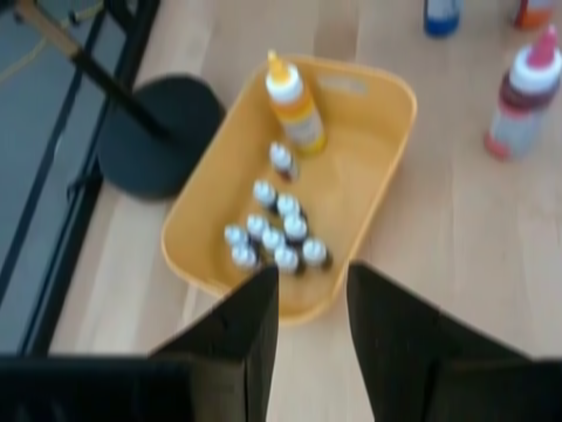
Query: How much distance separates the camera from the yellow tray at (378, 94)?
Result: 308 millimeters
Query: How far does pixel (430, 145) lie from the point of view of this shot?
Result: 343 millimeters
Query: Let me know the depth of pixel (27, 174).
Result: 1731 millimeters
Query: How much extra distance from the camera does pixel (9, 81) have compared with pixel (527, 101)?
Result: 1806 millimeters
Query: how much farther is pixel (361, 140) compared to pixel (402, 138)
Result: 48 millimeters
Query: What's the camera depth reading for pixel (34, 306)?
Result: 392 millimeters
